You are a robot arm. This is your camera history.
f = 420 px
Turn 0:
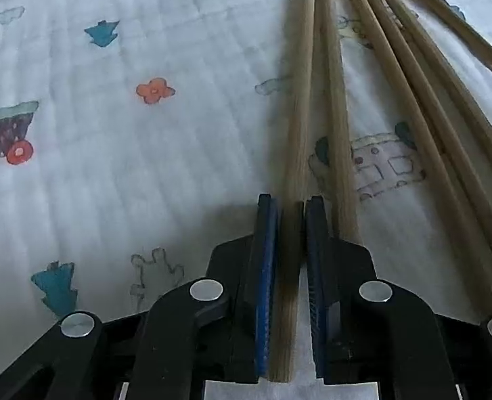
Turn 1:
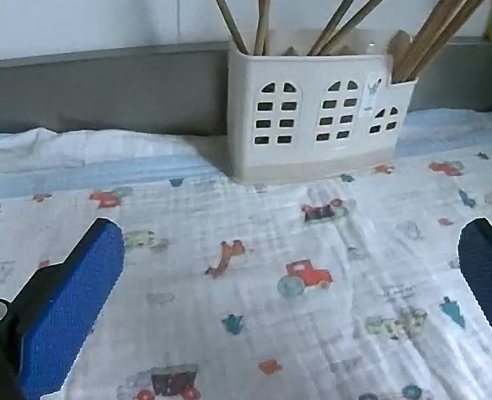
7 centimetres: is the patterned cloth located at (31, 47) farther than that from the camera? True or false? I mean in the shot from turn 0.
true
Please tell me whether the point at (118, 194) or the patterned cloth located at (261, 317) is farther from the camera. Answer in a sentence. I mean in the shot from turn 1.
The point at (118, 194) is deeper.
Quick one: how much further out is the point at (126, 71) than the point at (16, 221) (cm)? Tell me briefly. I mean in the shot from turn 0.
Roughly 2.9 centimetres.
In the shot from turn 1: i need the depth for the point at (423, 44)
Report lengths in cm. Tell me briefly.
Approximately 32.1 centimetres.
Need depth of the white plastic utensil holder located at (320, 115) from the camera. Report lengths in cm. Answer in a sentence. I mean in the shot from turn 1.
It's 38.5 centimetres away.
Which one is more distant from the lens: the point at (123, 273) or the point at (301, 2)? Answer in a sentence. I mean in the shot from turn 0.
The point at (301, 2) is deeper.
